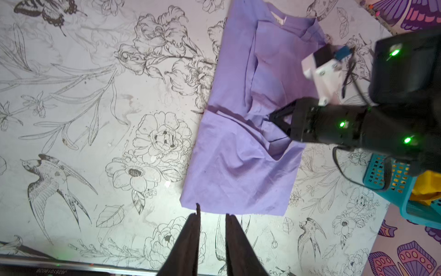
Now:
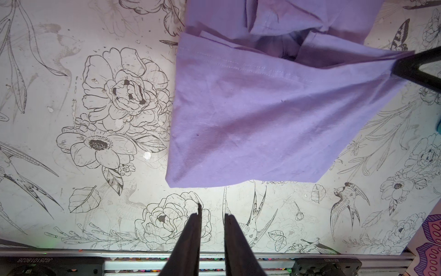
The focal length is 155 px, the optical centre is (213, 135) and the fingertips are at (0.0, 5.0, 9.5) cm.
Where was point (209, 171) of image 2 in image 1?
[209, 199]
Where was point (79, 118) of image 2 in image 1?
[127, 152]
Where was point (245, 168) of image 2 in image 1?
[233, 201]
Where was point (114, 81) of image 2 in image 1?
[157, 130]
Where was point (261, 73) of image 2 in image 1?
[249, 138]
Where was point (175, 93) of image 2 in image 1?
[195, 143]
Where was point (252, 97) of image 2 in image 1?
[241, 152]
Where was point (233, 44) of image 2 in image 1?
[235, 119]
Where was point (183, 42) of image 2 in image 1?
[206, 115]
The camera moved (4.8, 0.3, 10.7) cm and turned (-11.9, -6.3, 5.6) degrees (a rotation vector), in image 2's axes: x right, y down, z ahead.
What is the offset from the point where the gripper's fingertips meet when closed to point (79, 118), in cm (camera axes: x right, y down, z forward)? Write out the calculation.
In image 1: (127, 152)
Lens distortion: small
With the camera's turn undone = (127, 152) rotated by (11.9, 6.3, -5.6) degrees = (149, 127)
Disparity in x = 149 - 79 = 70 px
Pixels from centre = 149 - 213 = -64 px
Depth = (focal length * move right - pixels from centre * move ahead) / disparity = (155 * 4.8 - (-64) * 10.7) / 70 = (744 - (-684.8)) / 70 = 1428.8 / 70 = 20.4 cm
Right of the camera ~ -17.7 cm
Down from the camera ~ -2.1 cm
Offset = (right, down, depth) - fingertips = (-17.7, -2.1, 20.4) - (0.0, 5.0, 9.5) = (-17.7, -7.1, 10.9) cm
If I closed now, would that point be between the fingertips? no
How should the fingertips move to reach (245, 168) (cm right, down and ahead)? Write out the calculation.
In image 1: (233, 201)
Lens distortion: small, but non-square pixels can throw off triangulation
Depth by eye ~ 23.4 cm
Right of the camera ~ 4.8 cm
Down from the camera ~ 4.6 cm
Offset = (right, down, depth) - fingertips = (4.8, 4.6, 23.4) - (0.0, 5.0, 9.5) = (4.8, -0.4, 13.9) cm
If I closed now, would that point be between the fingertips? no
